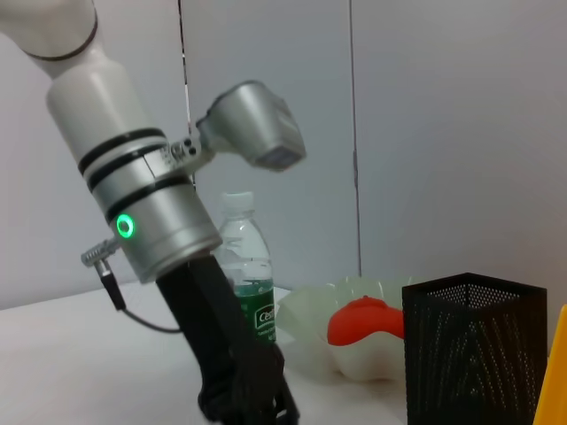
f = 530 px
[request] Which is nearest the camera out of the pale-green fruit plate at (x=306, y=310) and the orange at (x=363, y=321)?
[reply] The orange
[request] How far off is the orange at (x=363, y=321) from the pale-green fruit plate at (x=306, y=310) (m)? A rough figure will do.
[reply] 0.10 m
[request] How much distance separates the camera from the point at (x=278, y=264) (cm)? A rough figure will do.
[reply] 86 cm
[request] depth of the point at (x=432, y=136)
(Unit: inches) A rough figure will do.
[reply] 24 in
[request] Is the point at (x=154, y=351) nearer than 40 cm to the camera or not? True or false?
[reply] False
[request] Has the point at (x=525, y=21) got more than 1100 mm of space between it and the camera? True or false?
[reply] False
